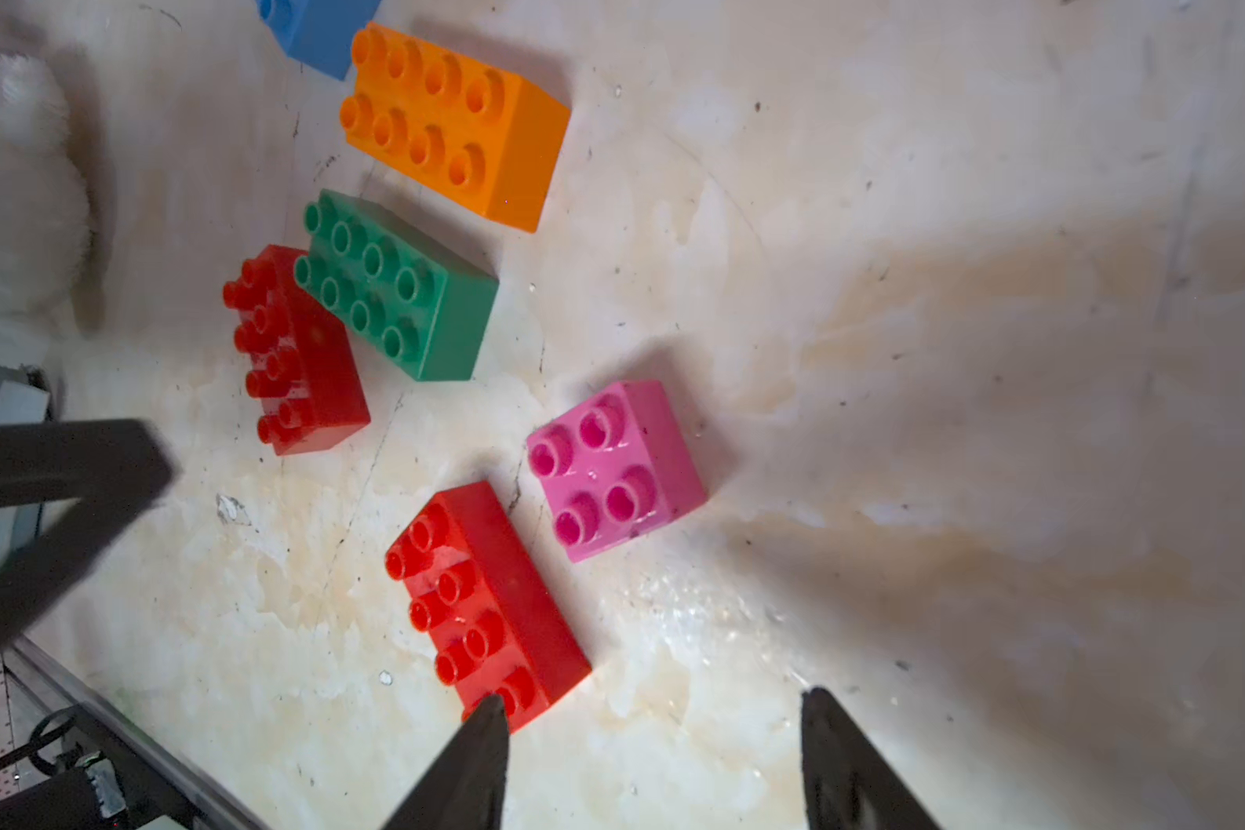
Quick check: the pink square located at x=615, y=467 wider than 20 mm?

yes

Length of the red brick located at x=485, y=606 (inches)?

2.5 in

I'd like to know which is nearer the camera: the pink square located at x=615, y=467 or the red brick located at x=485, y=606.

the pink square

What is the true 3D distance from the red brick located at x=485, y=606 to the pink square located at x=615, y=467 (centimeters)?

6.1 cm

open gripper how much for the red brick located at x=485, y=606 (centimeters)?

3.8 cm

